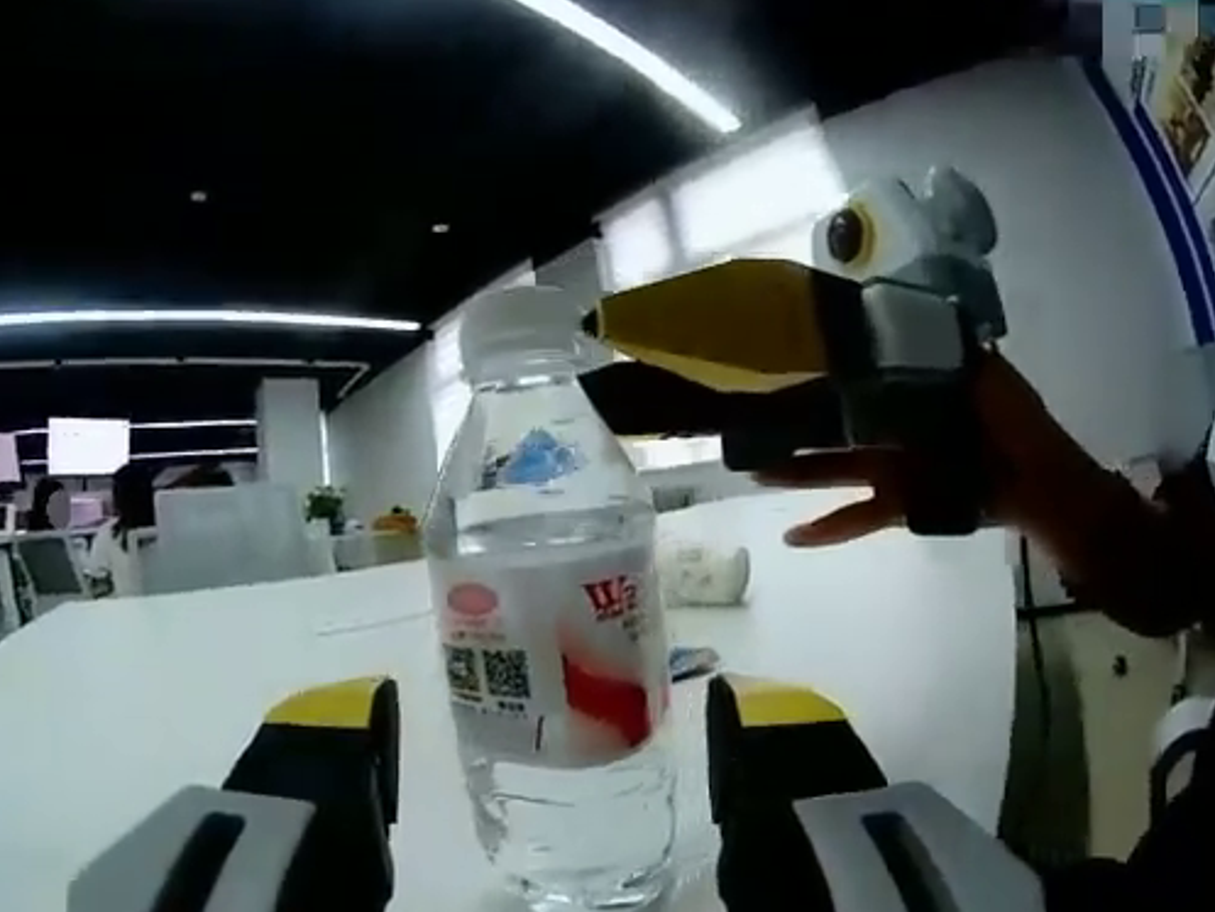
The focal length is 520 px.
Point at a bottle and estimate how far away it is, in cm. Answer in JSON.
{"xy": [539, 531], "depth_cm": 10.6}
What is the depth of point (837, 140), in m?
2.06
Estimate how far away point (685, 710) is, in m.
0.25
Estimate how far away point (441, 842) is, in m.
0.15
